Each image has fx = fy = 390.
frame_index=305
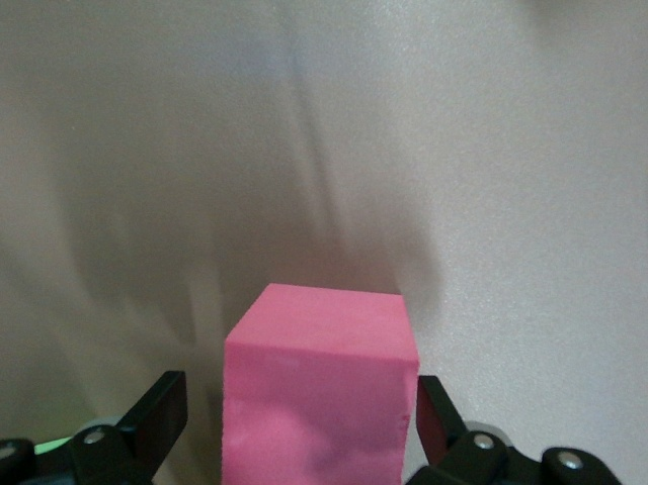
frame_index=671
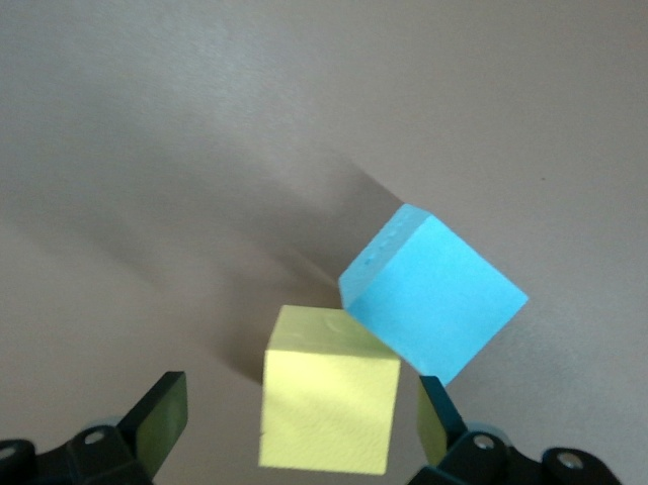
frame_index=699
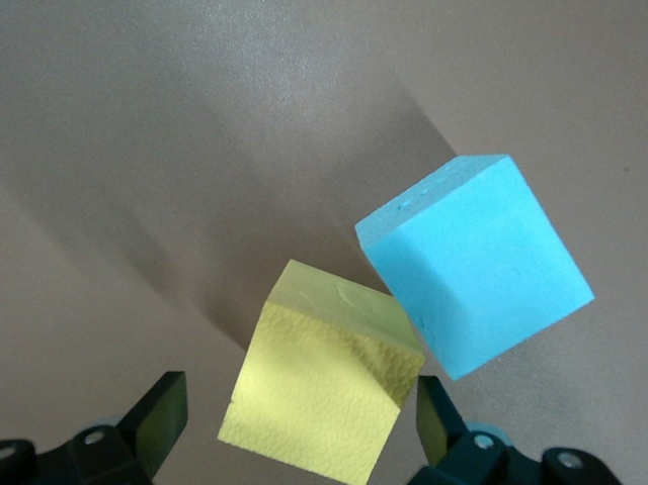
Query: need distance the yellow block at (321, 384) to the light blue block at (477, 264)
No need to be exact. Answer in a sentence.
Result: The 3D distance between the yellow block at (321, 384) and the light blue block at (477, 264) comes to 7 cm.
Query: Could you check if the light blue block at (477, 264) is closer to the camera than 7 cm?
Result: no
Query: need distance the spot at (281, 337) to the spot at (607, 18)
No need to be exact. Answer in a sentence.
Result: Measured point to point, the spot at (281, 337) and the spot at (607, 18) are 20 cm apart.
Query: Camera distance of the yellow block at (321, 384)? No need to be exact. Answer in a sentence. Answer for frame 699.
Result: The camera is separated from the yellow block at (321, 384) by 14 cm.
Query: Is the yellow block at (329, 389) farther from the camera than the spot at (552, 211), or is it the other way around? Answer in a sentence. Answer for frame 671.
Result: Depth comparison of the yellow block at (329, 389) and the spot at (552, 211): the farther is the spot at (552, 211).
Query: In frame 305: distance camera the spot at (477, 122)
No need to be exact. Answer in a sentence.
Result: The estimated depth of the spot at (477, 122) from the camera is 15 cm.
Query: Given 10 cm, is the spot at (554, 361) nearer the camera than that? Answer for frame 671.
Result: no
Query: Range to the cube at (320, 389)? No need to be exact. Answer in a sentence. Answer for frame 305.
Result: The depth at the cube at (320, 389) is 12 cm.
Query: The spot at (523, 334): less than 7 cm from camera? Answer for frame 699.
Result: no
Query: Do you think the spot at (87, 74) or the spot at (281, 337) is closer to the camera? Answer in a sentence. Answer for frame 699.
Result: Measured from the camera, the closer of the spot at (87, 74) and the spot at (281, 337) is the spot at (281, 337).
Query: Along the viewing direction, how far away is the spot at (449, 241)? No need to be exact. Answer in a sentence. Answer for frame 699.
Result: The distance from the camera to the spot at (449, 241) comes out to 13 cm.
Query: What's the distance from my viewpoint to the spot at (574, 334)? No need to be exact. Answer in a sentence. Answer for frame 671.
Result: In camera coordinates, the spot at (574, 334) has a depth of 25 cm.
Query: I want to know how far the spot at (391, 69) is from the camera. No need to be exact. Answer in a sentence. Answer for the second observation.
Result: Looking through the camera, the spot at (391, 69) is about 22 cm away.
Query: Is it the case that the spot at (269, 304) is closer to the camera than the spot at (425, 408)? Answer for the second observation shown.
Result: no
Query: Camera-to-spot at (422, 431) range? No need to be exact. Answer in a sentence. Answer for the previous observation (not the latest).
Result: By my estimate, the spot at (422, 431) is 14 cm from the camera.
